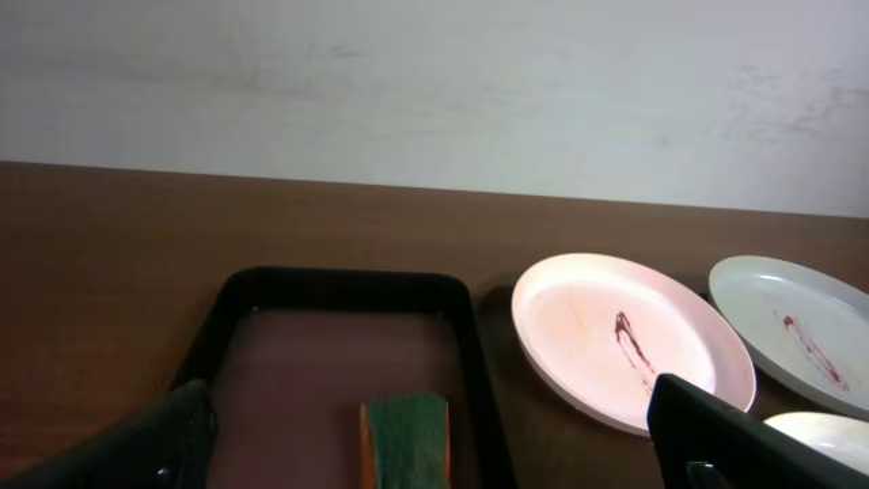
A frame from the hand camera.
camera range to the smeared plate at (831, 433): 295 millimetres.
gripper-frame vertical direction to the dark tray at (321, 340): Down.
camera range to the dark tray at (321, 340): 343 millimetres.
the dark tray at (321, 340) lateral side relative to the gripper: Left.
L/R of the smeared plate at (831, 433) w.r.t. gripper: Right.
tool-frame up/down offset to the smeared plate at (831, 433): Down: 172 millimetres.
